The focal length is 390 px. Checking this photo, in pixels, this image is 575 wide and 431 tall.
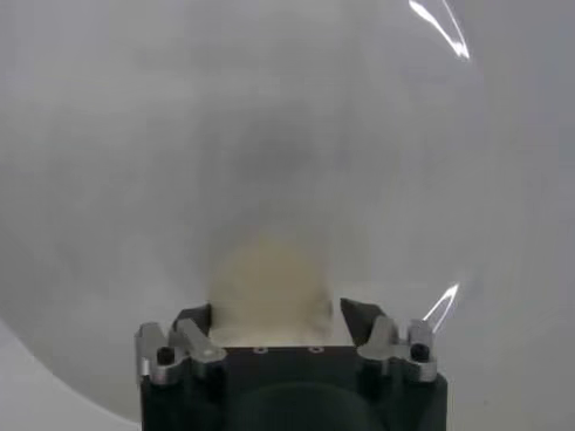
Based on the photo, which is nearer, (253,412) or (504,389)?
(253,412)

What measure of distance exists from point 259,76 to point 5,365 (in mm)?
220

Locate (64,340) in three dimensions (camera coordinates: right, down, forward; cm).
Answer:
(-12.4, 7.0, 20.5)

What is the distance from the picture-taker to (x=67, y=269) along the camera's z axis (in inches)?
8.03

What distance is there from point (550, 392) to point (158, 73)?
0.391 m

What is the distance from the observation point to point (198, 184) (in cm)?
22.6

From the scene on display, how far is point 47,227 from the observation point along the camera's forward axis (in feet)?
0.654

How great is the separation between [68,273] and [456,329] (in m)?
0.264

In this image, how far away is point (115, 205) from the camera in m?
0.212

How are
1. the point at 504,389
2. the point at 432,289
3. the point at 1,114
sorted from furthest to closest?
the point at 504,389
the point at 432,289
the point at 1,114

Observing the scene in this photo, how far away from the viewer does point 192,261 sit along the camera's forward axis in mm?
227

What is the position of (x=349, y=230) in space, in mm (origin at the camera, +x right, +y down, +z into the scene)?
(40, 10, 257)

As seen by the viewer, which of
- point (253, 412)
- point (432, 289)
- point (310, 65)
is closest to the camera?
point (253, 412)

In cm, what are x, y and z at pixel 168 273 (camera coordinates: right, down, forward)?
(-7.1, 3.4, 22.3)

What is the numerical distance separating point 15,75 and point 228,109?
0.368 feet

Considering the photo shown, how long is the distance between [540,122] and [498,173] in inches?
2.21

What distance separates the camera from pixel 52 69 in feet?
0.641

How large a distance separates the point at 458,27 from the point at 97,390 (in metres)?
0.327

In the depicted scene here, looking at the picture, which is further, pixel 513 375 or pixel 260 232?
pixel 513 375

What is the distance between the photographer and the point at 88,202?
0.207 metres

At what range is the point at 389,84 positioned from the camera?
0.255 meters

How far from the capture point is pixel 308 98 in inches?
9.60
